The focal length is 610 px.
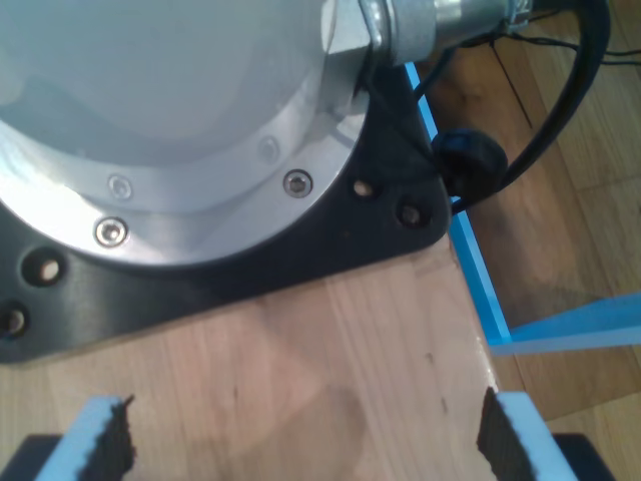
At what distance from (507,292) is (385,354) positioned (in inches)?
35.29

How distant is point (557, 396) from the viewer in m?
1.006

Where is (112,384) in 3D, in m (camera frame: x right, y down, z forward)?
(-0.061, 0.040, 0.179)

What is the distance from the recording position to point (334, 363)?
0.186 metres

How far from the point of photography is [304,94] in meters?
0.114

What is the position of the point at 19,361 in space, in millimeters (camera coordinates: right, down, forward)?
(-85, 32, 173)

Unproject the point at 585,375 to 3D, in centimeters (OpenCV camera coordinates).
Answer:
(43.4, 21.4, 101.5)

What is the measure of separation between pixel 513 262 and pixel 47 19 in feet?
3.418

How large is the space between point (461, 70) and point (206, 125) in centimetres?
112.1

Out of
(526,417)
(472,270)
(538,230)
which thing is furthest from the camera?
(538,230)

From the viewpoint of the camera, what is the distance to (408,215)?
7.65 inches

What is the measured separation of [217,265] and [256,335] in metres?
0.029

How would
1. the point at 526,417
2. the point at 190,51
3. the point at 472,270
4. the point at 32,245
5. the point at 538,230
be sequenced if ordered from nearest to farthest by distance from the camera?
the point at 190,51 < the point at 526,417 < the point at 32,245 < the point at 472,270 < the point at 538,230

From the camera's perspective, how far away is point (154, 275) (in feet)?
0.552

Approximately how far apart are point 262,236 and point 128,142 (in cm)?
7.5

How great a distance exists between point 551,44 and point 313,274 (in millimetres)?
1143

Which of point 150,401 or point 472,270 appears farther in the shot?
point 472,270

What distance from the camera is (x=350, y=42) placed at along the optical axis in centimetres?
12.4

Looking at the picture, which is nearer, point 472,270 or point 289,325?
point 289,325

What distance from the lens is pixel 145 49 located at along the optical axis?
0.244ft

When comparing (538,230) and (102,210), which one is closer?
(102,210)

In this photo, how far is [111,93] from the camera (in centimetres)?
8.2

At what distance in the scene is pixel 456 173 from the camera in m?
0.195
